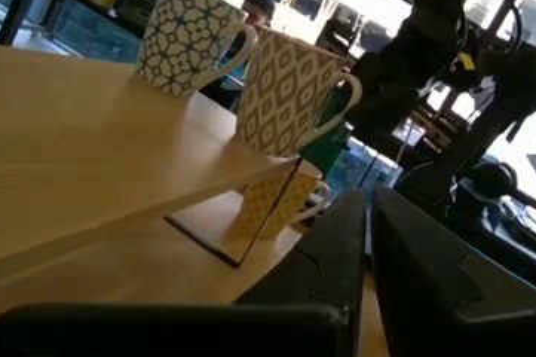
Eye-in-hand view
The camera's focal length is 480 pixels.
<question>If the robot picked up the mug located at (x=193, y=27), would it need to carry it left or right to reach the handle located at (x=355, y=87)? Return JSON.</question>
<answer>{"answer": "right"}</answer>
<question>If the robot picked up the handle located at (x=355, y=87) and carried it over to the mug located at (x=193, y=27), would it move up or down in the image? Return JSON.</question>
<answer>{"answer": "up"}</answer>
